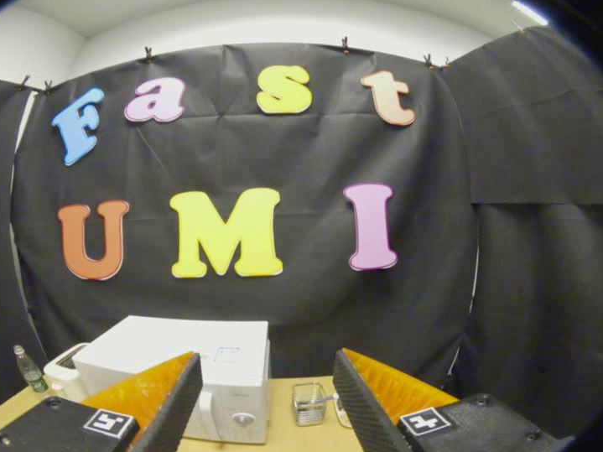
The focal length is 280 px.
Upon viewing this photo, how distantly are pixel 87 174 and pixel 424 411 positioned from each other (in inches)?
44.80

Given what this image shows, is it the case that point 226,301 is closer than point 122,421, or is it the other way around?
point 122,421

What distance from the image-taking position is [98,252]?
763 millimetres

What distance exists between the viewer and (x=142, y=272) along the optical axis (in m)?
0.782

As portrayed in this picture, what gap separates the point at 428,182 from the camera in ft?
3.026

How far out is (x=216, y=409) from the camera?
0.370 metres

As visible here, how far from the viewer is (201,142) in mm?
850

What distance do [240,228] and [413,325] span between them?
746 millimetres

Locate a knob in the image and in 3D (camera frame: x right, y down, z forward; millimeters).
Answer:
(242, 419), at (-94, 410, 373)

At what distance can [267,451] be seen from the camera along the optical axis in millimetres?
383

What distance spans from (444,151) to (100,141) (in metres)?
1.322

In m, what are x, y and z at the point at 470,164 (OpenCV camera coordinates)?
(0.684, -0.290, 0.898)

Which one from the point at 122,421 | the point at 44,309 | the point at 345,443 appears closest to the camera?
the point at 122,421

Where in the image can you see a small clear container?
(309,403)

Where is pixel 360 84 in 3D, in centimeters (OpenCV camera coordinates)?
(26.0, -65.1, 93.8)

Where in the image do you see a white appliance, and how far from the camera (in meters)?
[63, 376], 0.351 meters

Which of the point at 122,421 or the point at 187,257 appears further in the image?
the point at 187,257

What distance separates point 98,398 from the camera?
6.1cm

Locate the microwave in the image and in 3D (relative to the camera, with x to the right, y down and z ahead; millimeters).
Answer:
(237, 381), at (-101, 305, 384)

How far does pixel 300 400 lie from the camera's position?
550 millimetres

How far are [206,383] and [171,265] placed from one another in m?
0.532

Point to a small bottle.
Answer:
(28, 367)
